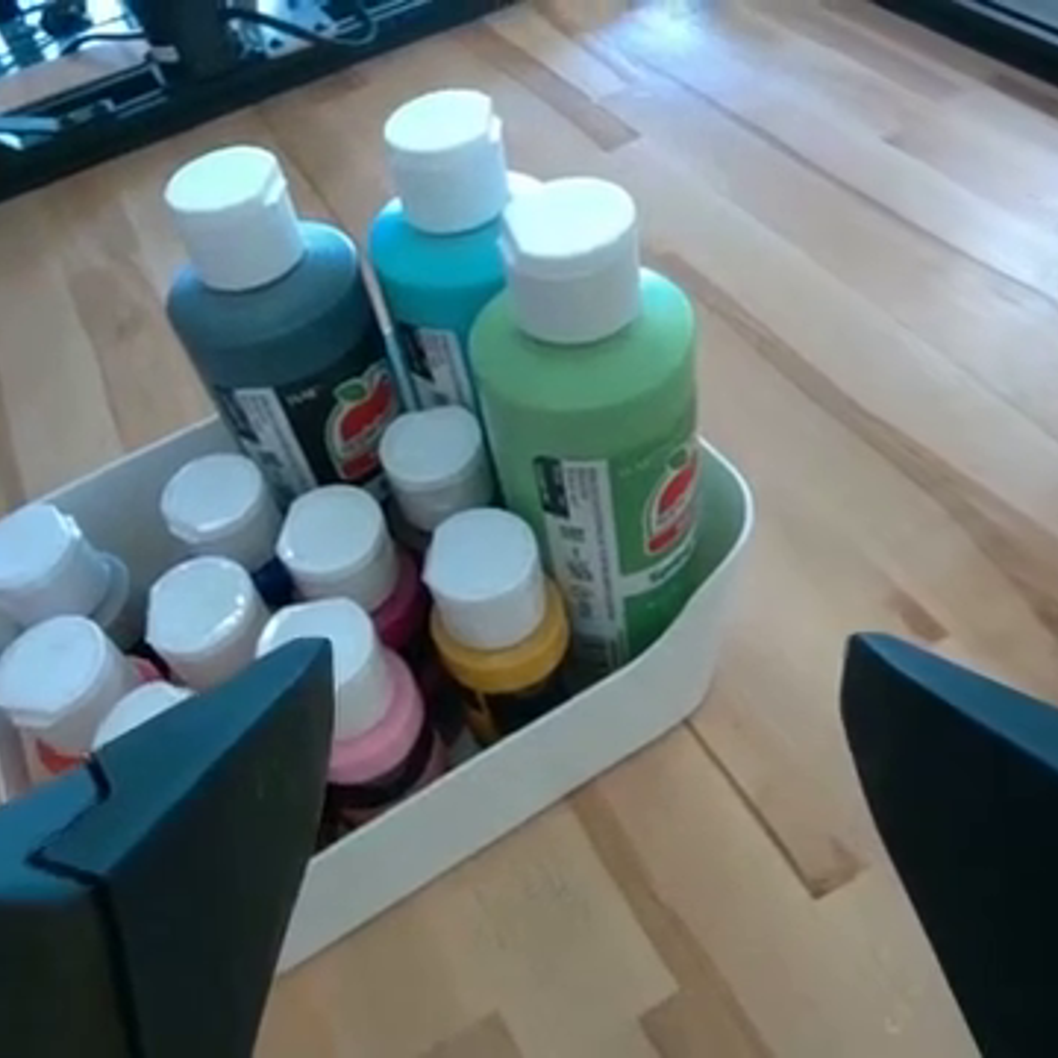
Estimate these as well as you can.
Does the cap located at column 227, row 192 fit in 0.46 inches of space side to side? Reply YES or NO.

NO

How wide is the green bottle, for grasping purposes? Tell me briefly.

The green bottle: about 1.8 inches.

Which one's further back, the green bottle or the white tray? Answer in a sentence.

The white tray is more distant.

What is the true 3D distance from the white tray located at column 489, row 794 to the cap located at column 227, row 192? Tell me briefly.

About 6.4 inches.

